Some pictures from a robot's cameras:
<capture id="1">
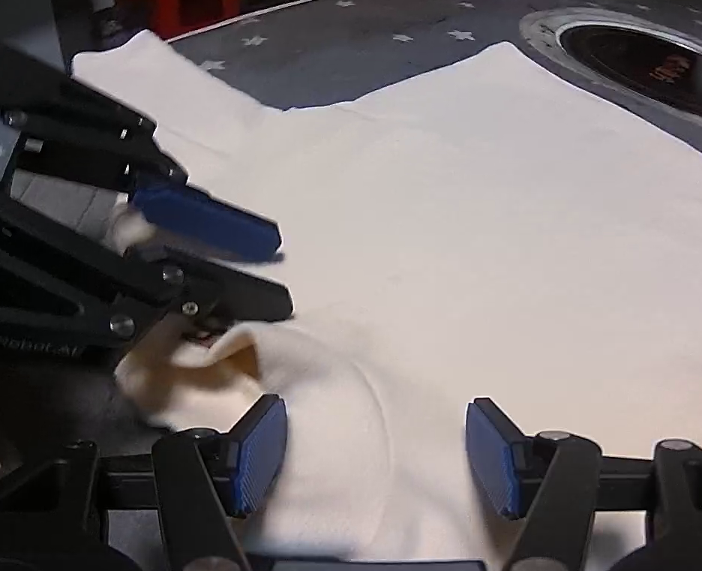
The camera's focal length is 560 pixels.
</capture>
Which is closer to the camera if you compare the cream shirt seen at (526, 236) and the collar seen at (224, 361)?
The collar is nearer the lens.
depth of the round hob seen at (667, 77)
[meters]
Looks like 0.436m.
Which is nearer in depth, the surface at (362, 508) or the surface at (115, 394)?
It's the surface at (362, 508).
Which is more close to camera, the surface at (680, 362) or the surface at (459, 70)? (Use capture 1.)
The surface at (680, 362) sits closer.
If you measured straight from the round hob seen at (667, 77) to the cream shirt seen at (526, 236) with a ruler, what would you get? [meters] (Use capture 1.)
Somewhere around 0.340m.
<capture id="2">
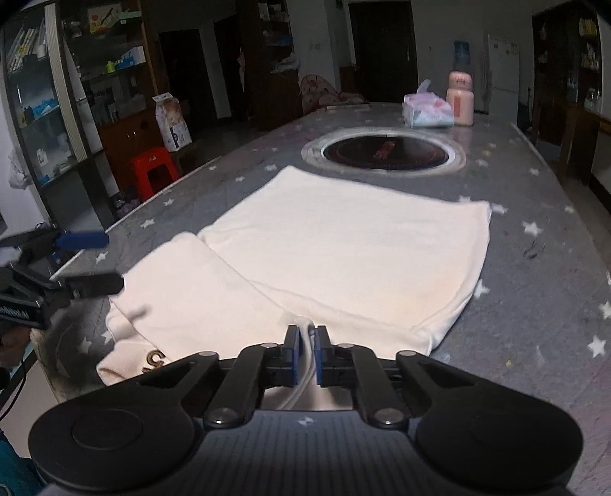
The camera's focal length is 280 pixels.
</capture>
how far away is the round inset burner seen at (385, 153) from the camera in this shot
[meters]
I'd say 0.480m.
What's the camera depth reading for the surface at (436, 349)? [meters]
0.167m from the camera.
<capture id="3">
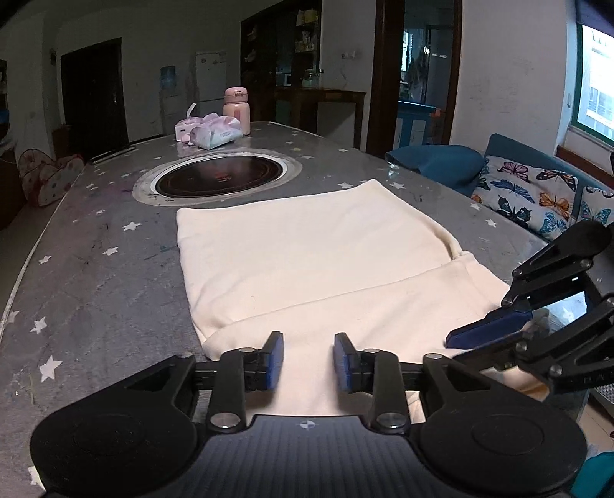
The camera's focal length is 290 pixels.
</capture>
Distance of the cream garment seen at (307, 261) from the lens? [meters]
Somewhere near 0.258m.
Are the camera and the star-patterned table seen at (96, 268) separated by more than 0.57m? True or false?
false
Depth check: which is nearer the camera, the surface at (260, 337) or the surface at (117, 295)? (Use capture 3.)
That would be the surface at (260, 337).
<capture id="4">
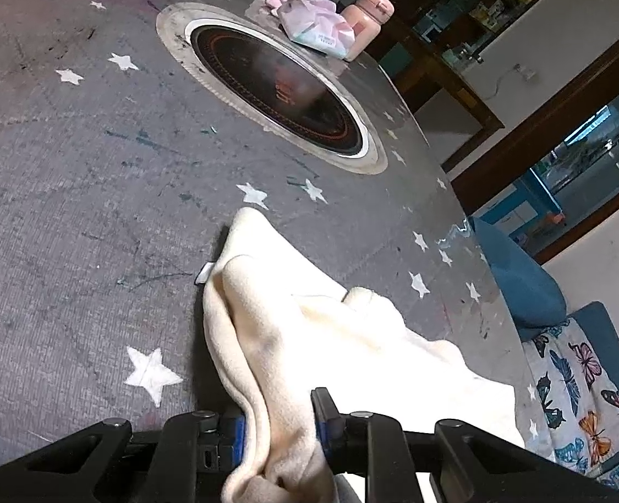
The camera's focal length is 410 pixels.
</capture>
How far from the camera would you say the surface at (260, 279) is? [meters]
0.168m or so.
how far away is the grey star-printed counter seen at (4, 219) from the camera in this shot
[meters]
Around 0.138m.
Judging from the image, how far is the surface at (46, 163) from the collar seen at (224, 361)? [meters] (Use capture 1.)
Estimated: 0.093m.
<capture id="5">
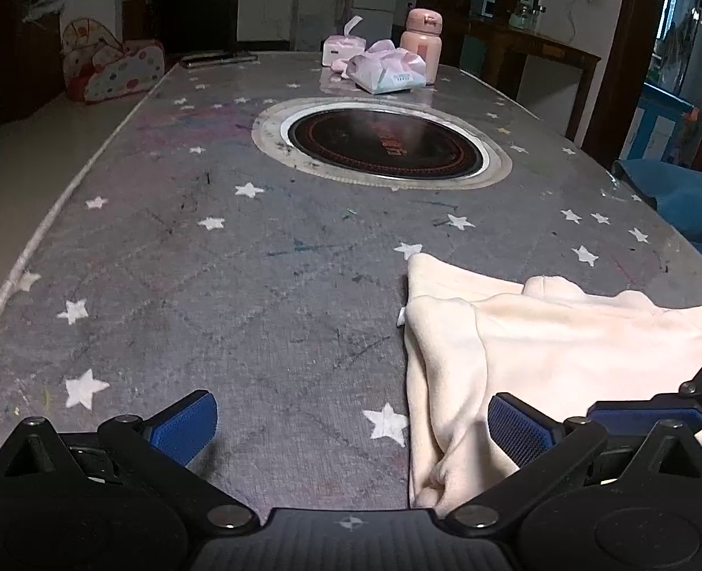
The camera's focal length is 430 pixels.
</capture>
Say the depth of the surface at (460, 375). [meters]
Estimated at 0.189m.
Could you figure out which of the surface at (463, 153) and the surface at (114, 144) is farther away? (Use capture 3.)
The surface at (114, 144) sits farther back.
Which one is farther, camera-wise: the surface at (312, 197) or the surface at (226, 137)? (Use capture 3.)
Probably the surface at (226, 137).
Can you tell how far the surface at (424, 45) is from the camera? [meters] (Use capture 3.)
Looks like 2.744m.
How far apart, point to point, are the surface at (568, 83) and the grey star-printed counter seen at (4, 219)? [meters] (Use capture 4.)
That's roughly 2.754m.
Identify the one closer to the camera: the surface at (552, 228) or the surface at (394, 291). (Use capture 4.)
The surface at (394, 291) is closest.
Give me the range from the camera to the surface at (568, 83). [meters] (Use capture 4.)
The depth is 2.004m.
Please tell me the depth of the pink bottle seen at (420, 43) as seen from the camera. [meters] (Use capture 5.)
The pink bottle seen at (420, 43) sits about 0.693m away.
